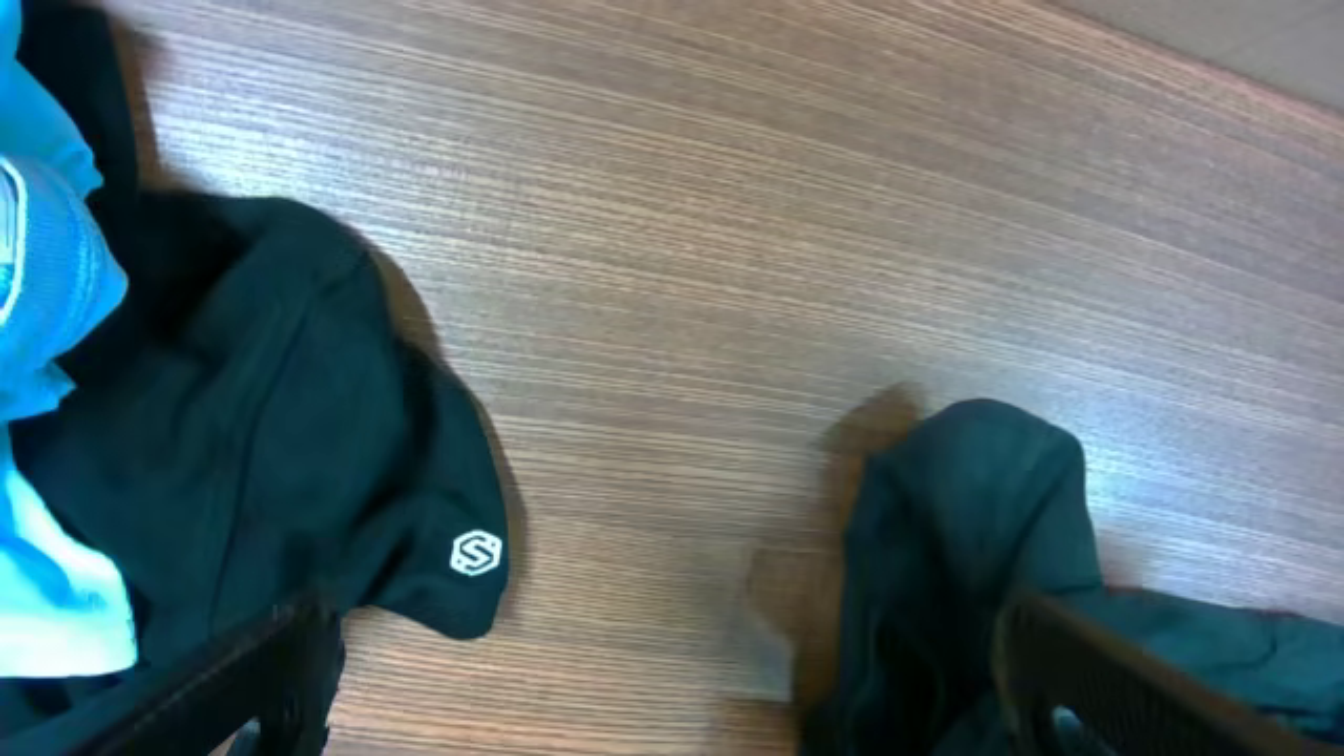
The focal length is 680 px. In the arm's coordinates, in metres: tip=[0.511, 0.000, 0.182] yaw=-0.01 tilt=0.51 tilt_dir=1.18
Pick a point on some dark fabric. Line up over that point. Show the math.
Dark fabric: at (259, 454)
Going straight down, the gripper lands at: (573, 467)
Offset right in the image: about -0.107 m
Offset up in the image: about 0.010 m
Image right, in the arm's axes = (cos(yaw), sin(yaw)) = (cos(-0.01), sin(-0.01)) = (1.000, -0.010)
Image up, in the arm's axes = (-sin(yaw), cos(yaw)) = (0.010, 1.000)
Move = offset right * image right + offset up * image up = -0.107 * (1.000, -0.010) + 0.010 * (0.010, 1.000) = (-0.107, 0.011) m
New position = tip + move = (0.511, 0.000) + (-0.107, 0.011) = (0.404, 0.011) m
Distance to move = sqrt((-0.107)^2 + 0.011^2) = 0.108 m
Lined up before moving (within 0.02 m)? 0.108 >= 0.02, so no
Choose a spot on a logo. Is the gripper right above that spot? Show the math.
Logo: at (477, 549)
Going straight down, the gripper lands at: (573, 467)
Offset right in the image: about -0.037 m
Offset up in the image: about -0.027 m
Image right, in the arm's axes = (cos(yaw), sin(yaw)) = (cos(-0.01), sin(-0.01)) = (1.000, -0.010)
Image up, in the arm's axes = (-sin(yaw), cos(yaw)) = (0.010, 1.000)
Move = offset right * image right + offset up * image up = -0.037 * (1.000, -0.010) + (-0.027) * (0.010, 1.000) = (-0.037, -0.027) m
New position = tip + move = (0.511, 0.000) + (-0.037, -0.027) = (0.474, -0.027) m
Distance to move = sqrt((-0.037)^2 + (-0.027)^2) = 0.046 m
Lined up (within 0.02 m)? 0.046 >= 0.02, so no
